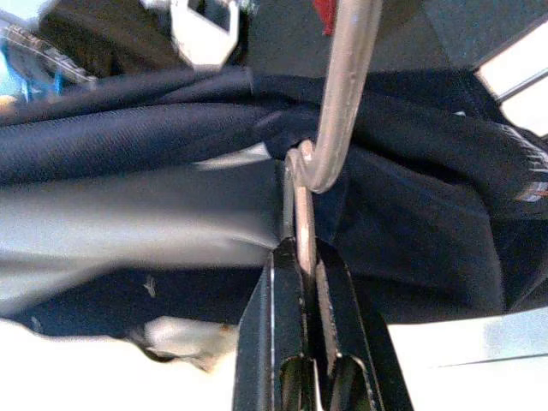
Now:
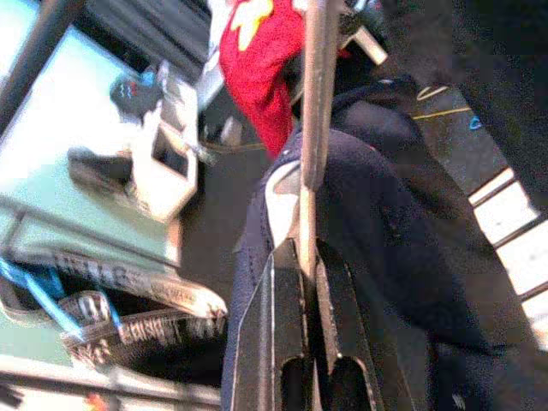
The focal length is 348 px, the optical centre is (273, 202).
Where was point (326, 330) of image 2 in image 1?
on the gripper
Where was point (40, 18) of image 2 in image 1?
out of view
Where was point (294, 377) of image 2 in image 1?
on the gripper
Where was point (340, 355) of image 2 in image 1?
on the gripper
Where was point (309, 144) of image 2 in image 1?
moved
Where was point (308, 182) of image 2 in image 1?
moved
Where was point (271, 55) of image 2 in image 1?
out of view
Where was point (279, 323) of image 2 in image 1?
on the gripper
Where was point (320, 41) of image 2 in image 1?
moved
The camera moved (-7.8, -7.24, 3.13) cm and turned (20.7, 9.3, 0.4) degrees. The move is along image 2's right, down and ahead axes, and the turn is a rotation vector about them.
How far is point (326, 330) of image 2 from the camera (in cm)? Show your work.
Match in image 1: it moves with the camera, so can't triangulate
Estimated depth ≈ 6.9 cm
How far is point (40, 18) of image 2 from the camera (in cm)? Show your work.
Match in image 1: out of view, so can't triangulate
Estimated depth ≈ 21.0 cm
